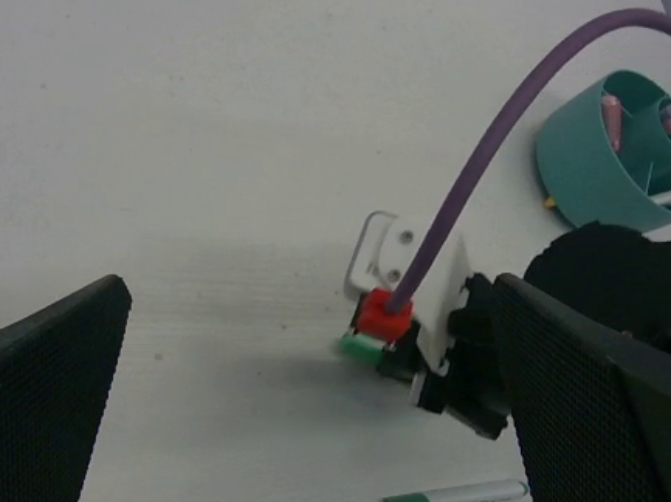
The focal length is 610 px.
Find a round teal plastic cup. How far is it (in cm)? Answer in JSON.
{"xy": [598, 185], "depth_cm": 52.6}
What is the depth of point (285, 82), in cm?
48.5
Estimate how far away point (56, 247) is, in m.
0.36
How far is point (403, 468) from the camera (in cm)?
41.0
